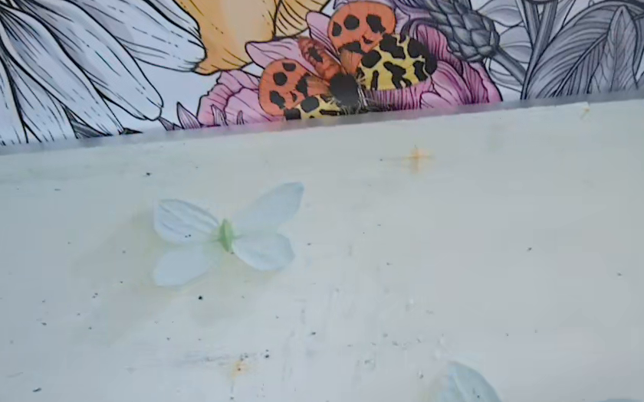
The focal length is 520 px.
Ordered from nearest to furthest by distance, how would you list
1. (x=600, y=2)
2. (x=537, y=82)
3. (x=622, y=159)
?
(x=622, y=159) < (x=600, y=2) < (x=537, y=82)

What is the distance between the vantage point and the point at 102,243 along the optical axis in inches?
15.25

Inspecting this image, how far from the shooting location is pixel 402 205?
0.356m

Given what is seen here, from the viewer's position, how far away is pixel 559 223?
0.314m

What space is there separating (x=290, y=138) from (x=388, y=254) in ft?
0.472

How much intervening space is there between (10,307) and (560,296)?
33.1cm

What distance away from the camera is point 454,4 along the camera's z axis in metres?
0.431

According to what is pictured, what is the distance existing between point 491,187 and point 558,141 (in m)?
0.071

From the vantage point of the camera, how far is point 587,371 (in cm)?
23.7

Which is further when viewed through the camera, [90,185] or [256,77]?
[256,77]

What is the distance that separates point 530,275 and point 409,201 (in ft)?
0.330

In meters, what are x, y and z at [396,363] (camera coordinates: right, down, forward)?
(0.040, 0.082, 0.267)

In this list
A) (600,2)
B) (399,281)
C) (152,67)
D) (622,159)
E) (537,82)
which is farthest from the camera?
(152,67)

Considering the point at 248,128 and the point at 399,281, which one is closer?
the point at 399,281

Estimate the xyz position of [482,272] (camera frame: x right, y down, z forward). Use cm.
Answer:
(9.7, 4.1, 29.9)

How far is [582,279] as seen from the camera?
0.279 meters

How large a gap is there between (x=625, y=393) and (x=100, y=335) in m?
0.295

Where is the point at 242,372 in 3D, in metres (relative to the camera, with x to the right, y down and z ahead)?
(-0.041, 0.088, 0.286)

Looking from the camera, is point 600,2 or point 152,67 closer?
point 600,2

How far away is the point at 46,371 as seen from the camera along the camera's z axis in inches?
12.47

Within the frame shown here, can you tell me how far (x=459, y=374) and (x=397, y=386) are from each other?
0.033 metres

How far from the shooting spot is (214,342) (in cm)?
30.6

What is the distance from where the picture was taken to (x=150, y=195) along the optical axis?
0.414 m
